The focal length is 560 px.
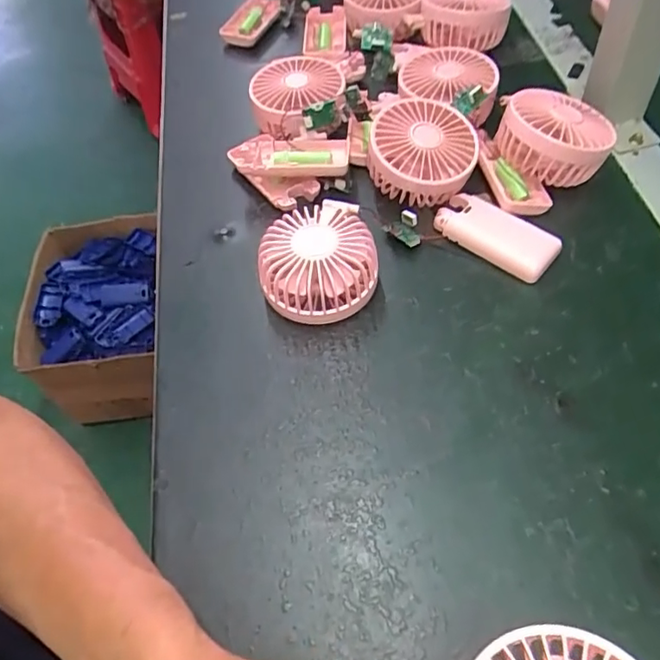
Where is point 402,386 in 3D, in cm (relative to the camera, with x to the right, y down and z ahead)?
(4.9, 3.8, 38.0)

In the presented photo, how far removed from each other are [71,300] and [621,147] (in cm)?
96.1

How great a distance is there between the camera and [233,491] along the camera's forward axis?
349 mm

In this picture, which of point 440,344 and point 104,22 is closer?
point 440,344

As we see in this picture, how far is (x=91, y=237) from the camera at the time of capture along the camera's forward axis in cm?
115.3

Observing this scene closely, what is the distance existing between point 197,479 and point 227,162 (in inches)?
11.78

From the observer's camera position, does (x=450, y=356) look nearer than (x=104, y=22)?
Yes

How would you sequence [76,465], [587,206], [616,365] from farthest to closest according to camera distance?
1. [587,206]
2. [616,365]
3. [76,465]

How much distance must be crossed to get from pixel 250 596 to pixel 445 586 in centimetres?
10.9

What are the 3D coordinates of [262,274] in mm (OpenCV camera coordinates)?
(-49, -41, 408)

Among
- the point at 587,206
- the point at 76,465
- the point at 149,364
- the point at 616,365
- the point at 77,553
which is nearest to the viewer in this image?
the point at 77,553

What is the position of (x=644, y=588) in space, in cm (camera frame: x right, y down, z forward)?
(16.9, 13.9, 30.1)

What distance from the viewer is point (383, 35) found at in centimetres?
56.6

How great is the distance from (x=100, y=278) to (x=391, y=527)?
94.7cm

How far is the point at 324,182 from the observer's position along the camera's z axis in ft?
1.57

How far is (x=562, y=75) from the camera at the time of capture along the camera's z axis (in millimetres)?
597

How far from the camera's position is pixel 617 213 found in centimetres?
46.0

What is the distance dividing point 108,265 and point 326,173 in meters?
0.80

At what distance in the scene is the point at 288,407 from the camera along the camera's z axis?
0.38 m

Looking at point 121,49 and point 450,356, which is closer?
point 450,356

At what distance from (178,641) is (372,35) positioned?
1.797 ft

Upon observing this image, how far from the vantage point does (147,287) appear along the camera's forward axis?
1.09 metres

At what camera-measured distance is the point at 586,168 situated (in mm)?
453
